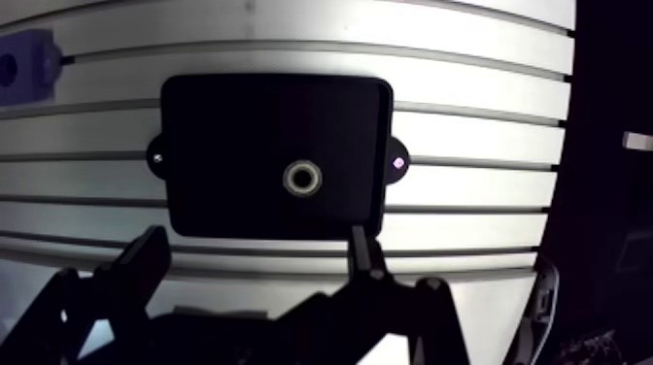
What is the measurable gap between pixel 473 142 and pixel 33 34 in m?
0.45

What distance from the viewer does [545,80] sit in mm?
319

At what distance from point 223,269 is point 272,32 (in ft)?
0.79

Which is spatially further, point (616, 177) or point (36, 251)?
point (616, 177)

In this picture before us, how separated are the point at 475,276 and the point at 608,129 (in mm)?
1519

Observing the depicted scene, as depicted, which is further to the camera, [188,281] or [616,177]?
[616,177]

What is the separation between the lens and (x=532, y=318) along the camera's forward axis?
40.3 cm

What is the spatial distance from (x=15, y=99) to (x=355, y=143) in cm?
34.9

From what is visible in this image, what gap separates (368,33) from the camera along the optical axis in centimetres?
30.2

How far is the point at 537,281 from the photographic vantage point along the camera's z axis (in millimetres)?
398

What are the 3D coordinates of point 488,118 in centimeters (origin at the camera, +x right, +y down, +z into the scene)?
(16.1, -7.2, 33.3)

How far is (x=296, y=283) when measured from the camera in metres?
0.37

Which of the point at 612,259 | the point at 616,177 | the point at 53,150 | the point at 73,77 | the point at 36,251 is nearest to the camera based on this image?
the point at 73,77

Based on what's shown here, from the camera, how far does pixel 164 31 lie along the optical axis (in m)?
0.29

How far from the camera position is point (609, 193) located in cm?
143.0

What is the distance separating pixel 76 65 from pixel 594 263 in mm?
2163

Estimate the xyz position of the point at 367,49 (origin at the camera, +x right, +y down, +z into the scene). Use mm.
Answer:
(40, -126, 311)

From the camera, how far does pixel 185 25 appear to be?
0.29 metres

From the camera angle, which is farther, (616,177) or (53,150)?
(616,177)

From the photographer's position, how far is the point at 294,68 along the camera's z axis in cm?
31.0

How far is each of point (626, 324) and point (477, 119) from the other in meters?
2.55

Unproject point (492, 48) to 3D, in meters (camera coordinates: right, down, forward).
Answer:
(0.161, -0.137, 0.308)

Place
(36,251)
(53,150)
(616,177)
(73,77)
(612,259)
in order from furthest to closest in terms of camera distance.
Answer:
(612,259)
(616,177)
(36,251)
(53,150)
(73,77)
